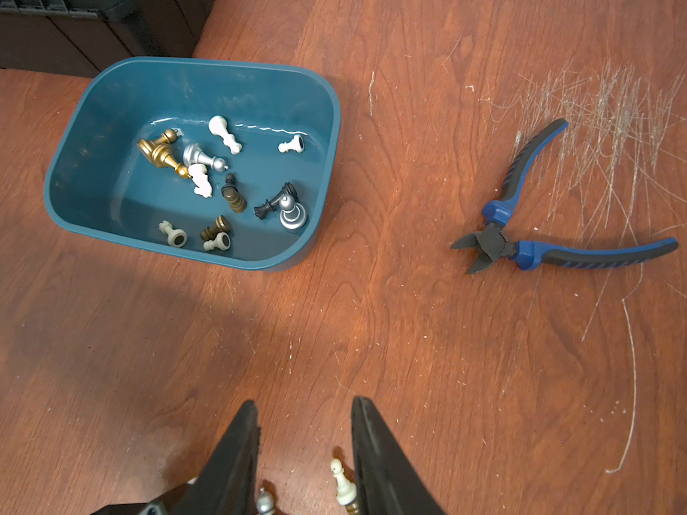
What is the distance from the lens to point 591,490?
218 mm

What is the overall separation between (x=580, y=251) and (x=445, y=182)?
0.110 m

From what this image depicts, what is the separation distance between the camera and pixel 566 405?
230 mm

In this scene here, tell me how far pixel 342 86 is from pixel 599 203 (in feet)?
0.826

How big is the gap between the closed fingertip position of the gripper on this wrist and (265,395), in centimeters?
16.0

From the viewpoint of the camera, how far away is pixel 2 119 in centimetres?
32.4

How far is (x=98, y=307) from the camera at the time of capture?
10.15 inches

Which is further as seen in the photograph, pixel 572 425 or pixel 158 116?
pixel 158 116

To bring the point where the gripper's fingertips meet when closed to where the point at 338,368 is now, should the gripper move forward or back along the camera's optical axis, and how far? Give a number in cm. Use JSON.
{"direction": "forward", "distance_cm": 14.3}

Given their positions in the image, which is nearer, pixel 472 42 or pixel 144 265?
pixel 144 265

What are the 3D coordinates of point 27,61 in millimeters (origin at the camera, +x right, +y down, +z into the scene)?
(-399, -231, 315)

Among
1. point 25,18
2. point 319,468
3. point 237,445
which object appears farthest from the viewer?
point 25,18

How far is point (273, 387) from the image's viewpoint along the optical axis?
0.773 ft

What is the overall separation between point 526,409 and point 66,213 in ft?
1.318

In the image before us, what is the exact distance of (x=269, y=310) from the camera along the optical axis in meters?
0.251

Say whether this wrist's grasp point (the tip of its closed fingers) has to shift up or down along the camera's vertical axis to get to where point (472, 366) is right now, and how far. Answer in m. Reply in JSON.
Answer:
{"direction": "down", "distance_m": 0.029}

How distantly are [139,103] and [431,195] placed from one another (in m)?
0.310

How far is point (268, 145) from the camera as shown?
0.949 ft

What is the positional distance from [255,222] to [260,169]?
5.3cm

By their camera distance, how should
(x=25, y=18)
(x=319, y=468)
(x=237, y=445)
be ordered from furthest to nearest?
(x=25, y=18), (x=319, y=468), (x=237, y=445)

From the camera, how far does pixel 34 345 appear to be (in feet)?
0.826

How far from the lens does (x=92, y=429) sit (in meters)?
0.231

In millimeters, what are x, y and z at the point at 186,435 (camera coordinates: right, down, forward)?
(-132, 138, 227)

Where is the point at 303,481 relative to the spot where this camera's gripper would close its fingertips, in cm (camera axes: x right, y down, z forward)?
(-2.0, 10.9, 12.4)

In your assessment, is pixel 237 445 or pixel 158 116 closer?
pixel 237 445

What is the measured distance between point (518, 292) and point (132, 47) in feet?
1.359

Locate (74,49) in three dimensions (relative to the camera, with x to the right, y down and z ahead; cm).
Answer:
(-29.1, -20.9, 27.5)
